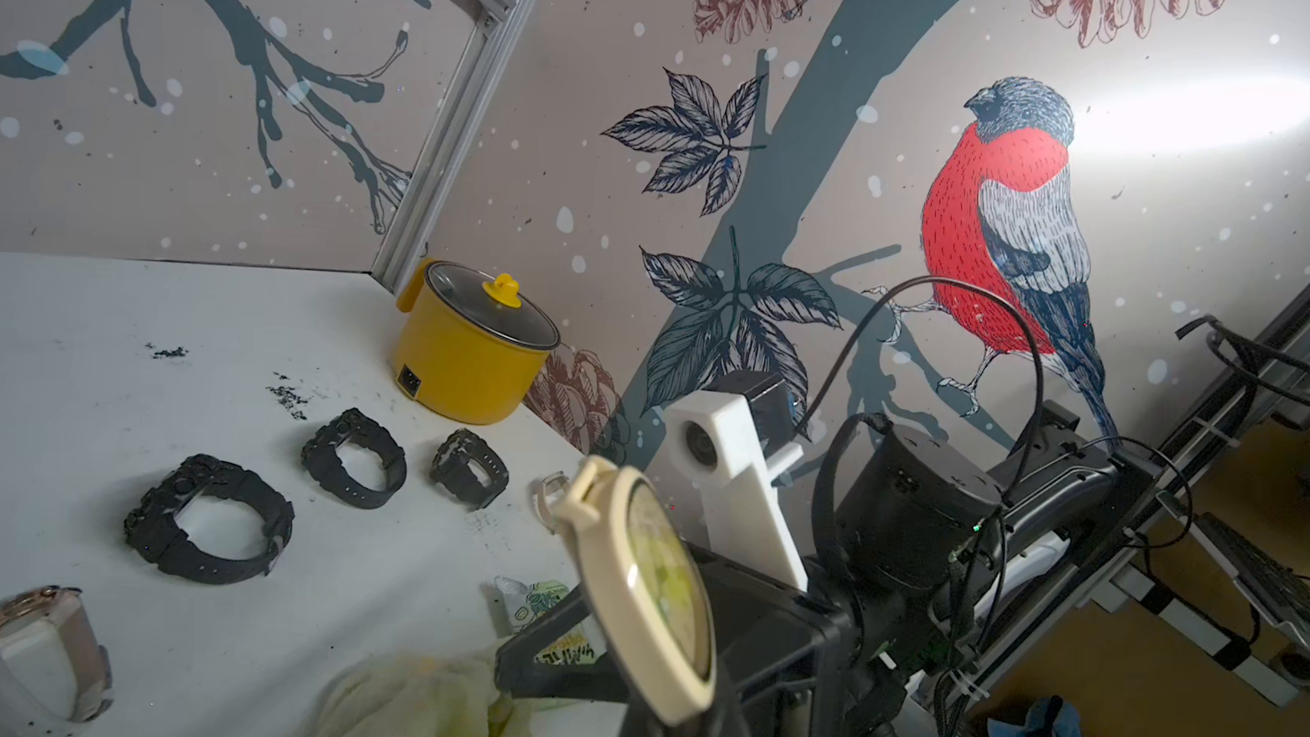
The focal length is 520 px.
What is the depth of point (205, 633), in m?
0.300
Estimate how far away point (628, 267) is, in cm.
73.1
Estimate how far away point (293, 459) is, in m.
0.433
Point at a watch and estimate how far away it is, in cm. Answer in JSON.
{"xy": [207, 475], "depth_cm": 32.7}
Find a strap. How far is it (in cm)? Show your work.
Position in the image: (355, 429)
Edges: (323, 427), (391, 495)
Size in pixels = √((391 - 323)² + (495 - 427)²) = 96 px
Actual size ≈ 8.2 cm
Distance = focal length · actual size / size in pixels = 520 · 8.2 / 96 = 44.4 cm
